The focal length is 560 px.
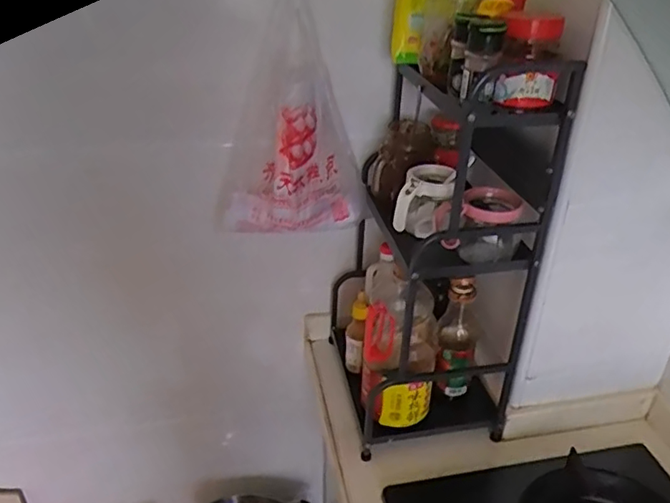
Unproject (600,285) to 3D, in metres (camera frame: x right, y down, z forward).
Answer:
(0.378, 0.048, 0.802)

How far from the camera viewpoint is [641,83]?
0.649m

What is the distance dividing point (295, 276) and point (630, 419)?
2.085 ft

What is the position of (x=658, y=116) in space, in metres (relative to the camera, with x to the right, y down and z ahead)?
(0.387, -0.161, 0.674)

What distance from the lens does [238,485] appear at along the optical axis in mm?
1371

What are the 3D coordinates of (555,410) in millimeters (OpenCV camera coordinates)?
(356, 257, 912)

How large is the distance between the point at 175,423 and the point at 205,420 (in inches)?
2.73

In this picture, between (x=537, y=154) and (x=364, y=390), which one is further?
(x=364, y=390)

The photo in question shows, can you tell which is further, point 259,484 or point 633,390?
point 259,484

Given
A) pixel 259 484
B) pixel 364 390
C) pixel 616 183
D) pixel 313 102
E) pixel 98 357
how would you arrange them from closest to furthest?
pixel 616 183 → pixel 313 102 → pixel 364 390 → pixel 98 357 → pixel 259 484

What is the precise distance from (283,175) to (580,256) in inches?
17.07

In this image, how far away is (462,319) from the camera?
859mm

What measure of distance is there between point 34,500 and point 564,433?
111.9 cm

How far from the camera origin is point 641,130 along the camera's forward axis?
681 mm

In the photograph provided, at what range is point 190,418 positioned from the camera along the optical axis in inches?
51.51

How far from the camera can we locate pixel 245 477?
1.372 metres

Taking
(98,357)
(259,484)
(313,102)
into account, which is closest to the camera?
(313,102)

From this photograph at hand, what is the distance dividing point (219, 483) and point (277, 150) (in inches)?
35.79

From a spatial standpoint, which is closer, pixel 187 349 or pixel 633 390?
pixel 633 390

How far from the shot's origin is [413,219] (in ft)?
2.617

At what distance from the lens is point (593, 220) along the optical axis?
29.22 inches

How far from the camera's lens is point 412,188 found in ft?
2.560

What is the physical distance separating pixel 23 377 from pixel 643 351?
3.769 ft
